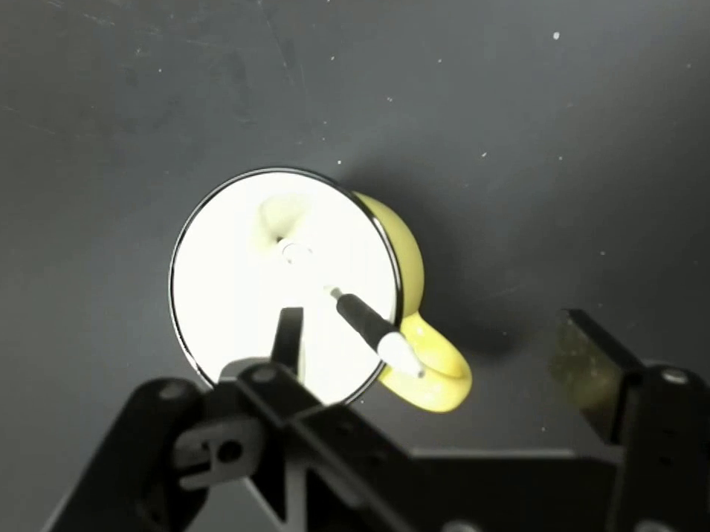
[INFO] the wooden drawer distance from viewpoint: Not in this picture
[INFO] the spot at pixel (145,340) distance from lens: 32.7cm
